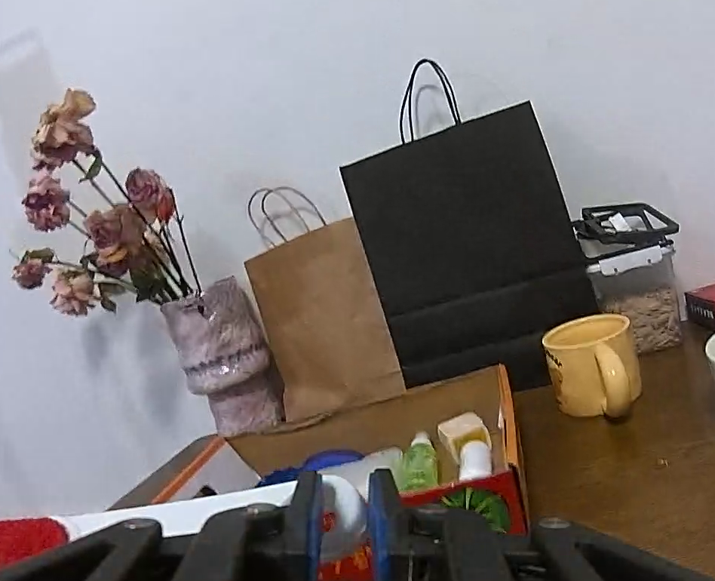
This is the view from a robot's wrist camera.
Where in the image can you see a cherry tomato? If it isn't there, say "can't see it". can't see it
What distance separates the point at (704, 367) from the camera (centimeters)? 51.2 centimetres.
Give a pixel on a yellow mug, and its distance along the optical axis in centimeters. If it isn't there, say "can't see it". (598, 366), 48.5 centimetres
For this image, is the camera closer to the point at (294, 161) or not, when compared with the point at (498, 59)? (yes/no) No.
